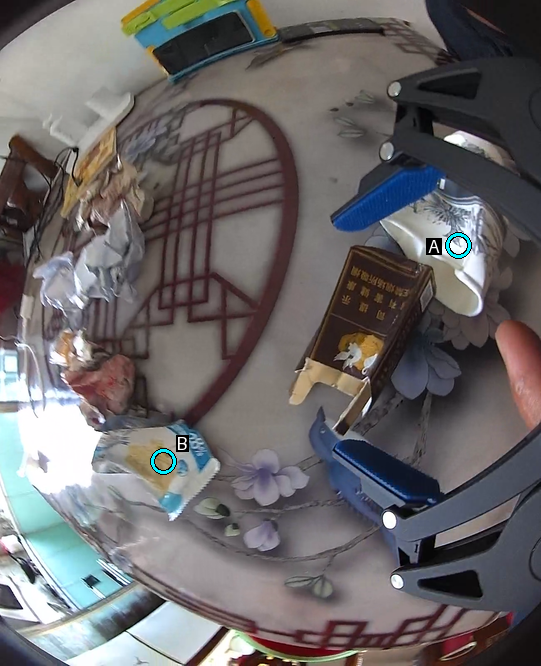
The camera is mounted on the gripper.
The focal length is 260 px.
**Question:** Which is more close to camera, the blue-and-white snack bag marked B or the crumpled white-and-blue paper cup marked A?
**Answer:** the crumpled white-and-blue paper cup

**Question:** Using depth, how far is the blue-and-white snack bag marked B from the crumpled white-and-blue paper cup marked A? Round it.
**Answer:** ~23 centimetres

